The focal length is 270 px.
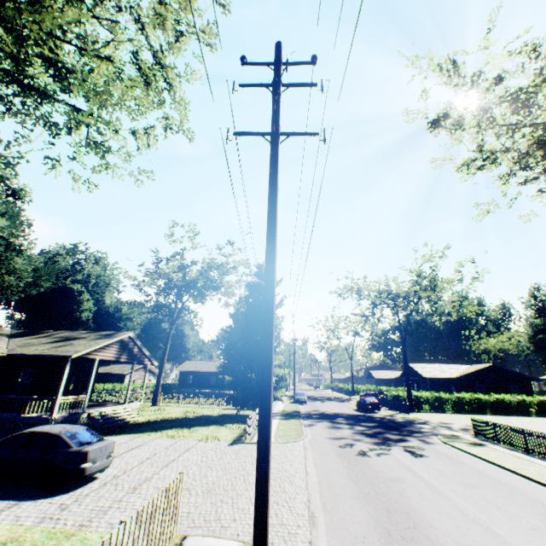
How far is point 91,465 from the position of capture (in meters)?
9.07

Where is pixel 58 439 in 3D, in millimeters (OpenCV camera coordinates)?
(-7270, 5651, 9250)

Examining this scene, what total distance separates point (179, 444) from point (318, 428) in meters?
10.9

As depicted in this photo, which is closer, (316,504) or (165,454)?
(316,504)

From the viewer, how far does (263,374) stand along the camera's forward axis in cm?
437

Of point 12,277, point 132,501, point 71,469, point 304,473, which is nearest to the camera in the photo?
point 132,501

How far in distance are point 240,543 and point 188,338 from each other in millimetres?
73658

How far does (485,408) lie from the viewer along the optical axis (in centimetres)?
3603

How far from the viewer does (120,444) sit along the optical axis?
47.8ft

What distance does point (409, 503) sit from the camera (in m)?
8.50

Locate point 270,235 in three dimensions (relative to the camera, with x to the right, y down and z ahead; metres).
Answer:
(-0.04, -0.73, 5.26)

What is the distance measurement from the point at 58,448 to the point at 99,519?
342 centimetres

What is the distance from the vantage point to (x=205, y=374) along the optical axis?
2318 inches

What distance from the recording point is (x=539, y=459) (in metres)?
13.9

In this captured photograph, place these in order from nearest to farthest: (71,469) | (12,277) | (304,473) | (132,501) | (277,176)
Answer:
(277,176), (132,501), (71,469), (304,473), (12,277)

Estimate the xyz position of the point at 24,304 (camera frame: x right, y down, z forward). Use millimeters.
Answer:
(-41761, 5229, 45844)

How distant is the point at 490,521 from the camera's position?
7574 millimetres

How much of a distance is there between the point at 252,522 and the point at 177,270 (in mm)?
28760

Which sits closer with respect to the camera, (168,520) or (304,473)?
(168,520)

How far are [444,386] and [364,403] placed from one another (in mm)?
22817

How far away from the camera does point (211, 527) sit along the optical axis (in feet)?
22.1

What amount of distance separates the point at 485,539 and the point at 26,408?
26262 mm

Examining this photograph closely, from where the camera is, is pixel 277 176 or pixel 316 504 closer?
pixel 277 176
